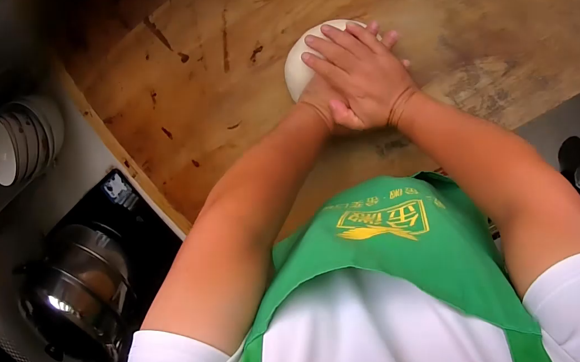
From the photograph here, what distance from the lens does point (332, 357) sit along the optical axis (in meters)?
0.19

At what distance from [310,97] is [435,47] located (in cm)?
21.9

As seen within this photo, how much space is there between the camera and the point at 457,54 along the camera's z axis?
1.559 feet

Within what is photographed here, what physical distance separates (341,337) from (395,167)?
43.3 centimetres

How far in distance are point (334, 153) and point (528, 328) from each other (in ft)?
1.47

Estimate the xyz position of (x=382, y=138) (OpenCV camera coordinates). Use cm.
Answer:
(15.7, -7.2, 56.7)

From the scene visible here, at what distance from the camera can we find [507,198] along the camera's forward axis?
256mm

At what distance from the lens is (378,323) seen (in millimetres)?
200

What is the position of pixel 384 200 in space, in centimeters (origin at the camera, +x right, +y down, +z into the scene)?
(11.1, 2.3, 39.6)

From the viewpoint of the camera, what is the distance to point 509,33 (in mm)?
437

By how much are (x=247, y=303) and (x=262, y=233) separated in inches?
3.05

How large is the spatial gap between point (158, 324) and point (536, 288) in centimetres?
28.7

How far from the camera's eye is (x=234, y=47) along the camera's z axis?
1.640 feet

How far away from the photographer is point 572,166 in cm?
123.8

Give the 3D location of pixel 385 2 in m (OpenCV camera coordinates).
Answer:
(0.135, -0.265, 0.444)

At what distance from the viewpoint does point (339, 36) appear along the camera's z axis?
1.376 ft

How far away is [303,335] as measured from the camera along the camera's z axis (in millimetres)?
210
